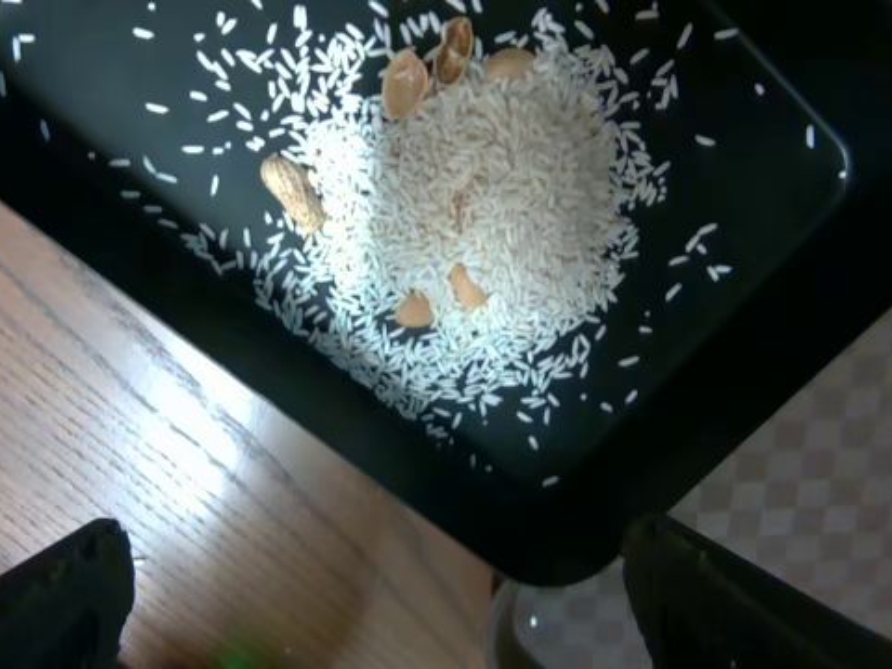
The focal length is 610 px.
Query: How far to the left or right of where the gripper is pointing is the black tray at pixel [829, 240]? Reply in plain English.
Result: Centering the tool tip on the black tray at pixel [829, 240] calls for a sideways translation of 15.2 centimetres to the right.
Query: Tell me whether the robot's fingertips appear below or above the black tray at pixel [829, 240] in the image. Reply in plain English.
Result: In the image, the robot's fingertips are below the black tray at pixel [829, 240].
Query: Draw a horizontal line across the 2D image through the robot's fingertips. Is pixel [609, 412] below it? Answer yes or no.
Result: No.
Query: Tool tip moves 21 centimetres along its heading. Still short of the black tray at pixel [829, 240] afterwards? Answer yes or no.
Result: No
